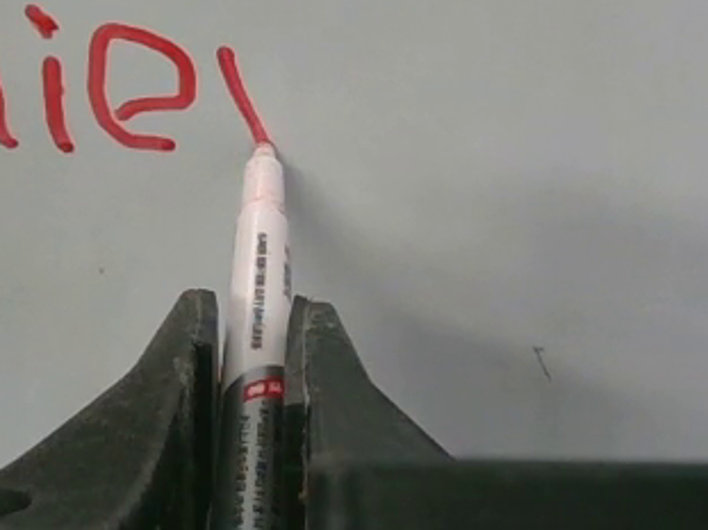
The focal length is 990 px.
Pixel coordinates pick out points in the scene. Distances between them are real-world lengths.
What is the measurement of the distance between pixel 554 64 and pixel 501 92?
0.011 meters

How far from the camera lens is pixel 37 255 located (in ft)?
0.682

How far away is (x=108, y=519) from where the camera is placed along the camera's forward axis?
0.073 metres

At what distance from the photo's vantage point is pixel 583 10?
0.623 ft

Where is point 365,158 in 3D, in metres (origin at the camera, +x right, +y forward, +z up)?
(0.002, 0.202, 0.022)

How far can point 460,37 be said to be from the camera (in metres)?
0.191

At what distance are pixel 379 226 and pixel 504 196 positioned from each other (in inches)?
1.07

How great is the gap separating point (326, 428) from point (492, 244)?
0.124 meters

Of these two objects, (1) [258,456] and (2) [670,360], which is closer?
(1) [258,456]

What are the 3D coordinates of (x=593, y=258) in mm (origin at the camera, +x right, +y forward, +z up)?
(52, 219, 2)

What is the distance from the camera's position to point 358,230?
211 millimetres

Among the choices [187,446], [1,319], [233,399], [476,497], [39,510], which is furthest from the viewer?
[1,319]

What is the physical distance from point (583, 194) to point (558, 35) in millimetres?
36

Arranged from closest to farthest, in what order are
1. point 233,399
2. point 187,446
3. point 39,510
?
point 39,510 < point 187,446 < point 233,399

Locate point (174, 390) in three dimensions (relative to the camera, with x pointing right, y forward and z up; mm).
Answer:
(-20, 108, -14)

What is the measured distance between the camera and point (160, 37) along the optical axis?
185 mm

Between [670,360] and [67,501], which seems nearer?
[67,501]

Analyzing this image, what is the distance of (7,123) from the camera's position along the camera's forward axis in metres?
0.191

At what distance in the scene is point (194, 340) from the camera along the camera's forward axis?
12.9 centimetres

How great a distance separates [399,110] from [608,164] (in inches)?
1.83

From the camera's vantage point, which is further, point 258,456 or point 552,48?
point 552,48

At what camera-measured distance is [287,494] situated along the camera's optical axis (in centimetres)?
10.9
